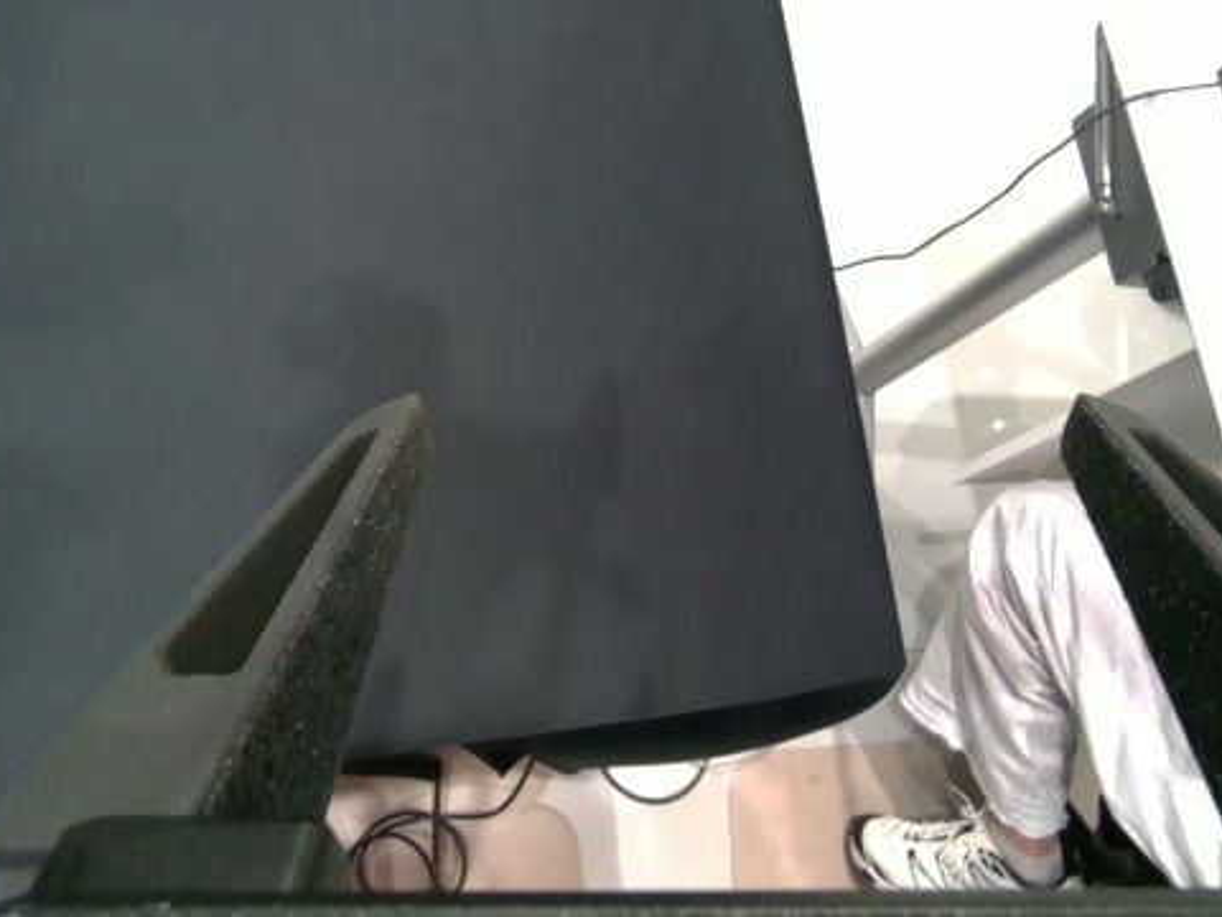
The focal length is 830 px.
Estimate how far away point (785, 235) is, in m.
0.437
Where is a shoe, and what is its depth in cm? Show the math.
Location: (910, 854)
Edges: (849, 848), (994, 848)
Apparent span = 994 - 849 = 145 px
Actual span ≈ 18.3 cm
Distance = focal length * actual span / apparent span = 830 * 18.3 / 145 = 104.8 cm
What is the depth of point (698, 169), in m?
0.428
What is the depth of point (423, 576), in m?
0.328
